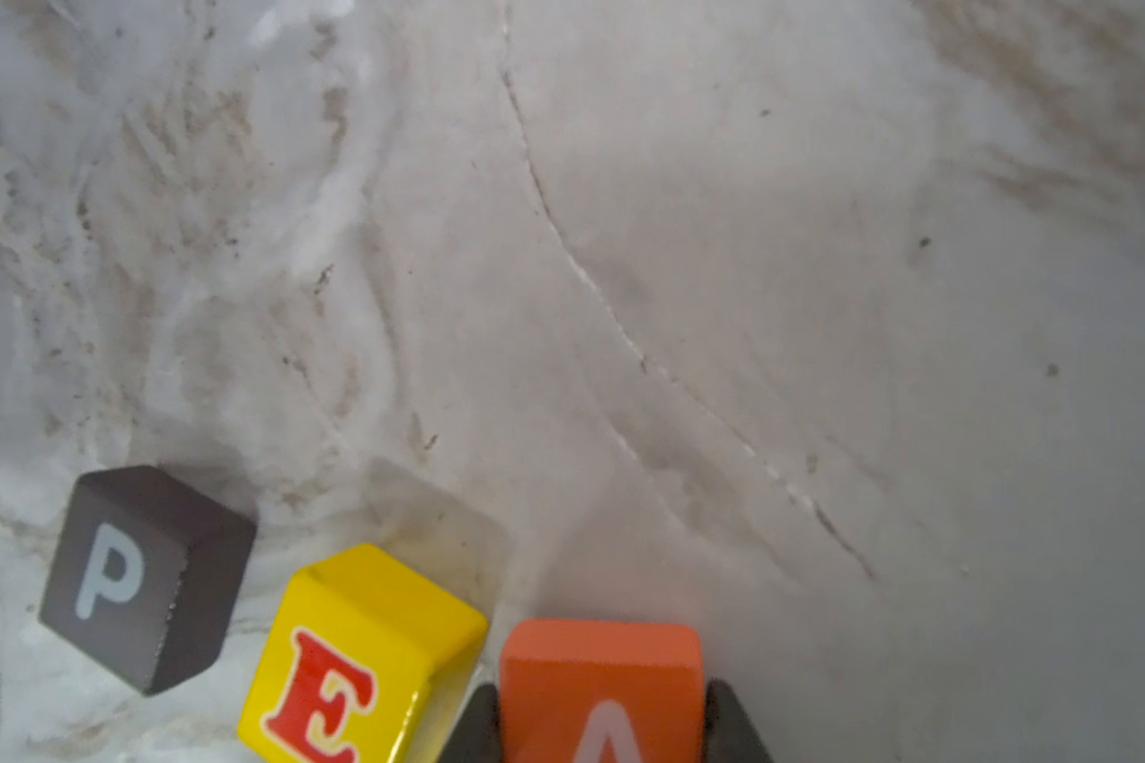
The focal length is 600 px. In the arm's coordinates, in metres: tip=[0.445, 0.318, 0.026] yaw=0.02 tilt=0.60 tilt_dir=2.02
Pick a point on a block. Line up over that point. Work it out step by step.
Block: at (604, 761)
Where the gripper would land: (606, 715)
Gap right in the image ~ 0.002 m
Gap up in the image ~ -0.001 m
Image right, in the arm's axes = (cos(yaw), sin(yaw)) = (cos(0.02), sin(0.02)) = (1.000, 0.020)
Image up, in the arm's axes = (-sin(yaw), cos(yaw)) = (-0.020, 1.000)
Move = gap right * image right + gap up * image up = 0.002 * (1.000, 0.020) + (-0.001) * (-0.020, 1.000) = (0.002, -0.001) m
Goal = tip + move = (0.445, 0.318) + (0.002, -0.001) = (0.447, 0.317) m
Length of the move = sqrt(0.002**2 + (-0.001)**2) = 0.002 m
Already lined up (within 0.02 m)? 0.002 < 0.02, so yes
